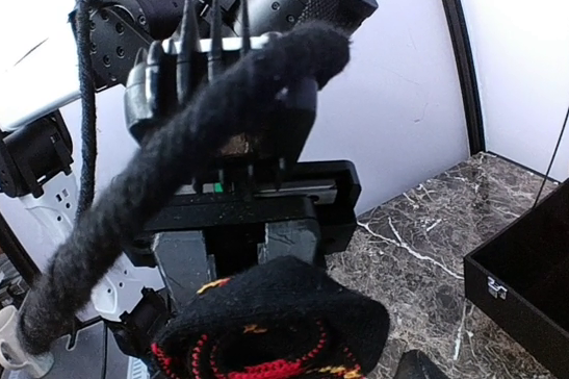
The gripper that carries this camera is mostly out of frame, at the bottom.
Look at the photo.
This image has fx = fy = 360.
Prompt: How far must I push the gripper forward so the fingertips line up with the black box at pixel (554, 278) (inches)? Roughly is fine. Just the number.
Response: 8

Prompt: Give the horizontal offset in the image from the fingertips to the black box at pixel (554, 278). Answer in inches. Roughly is fine. Just the number. Use signs: + is left.
Response: -12

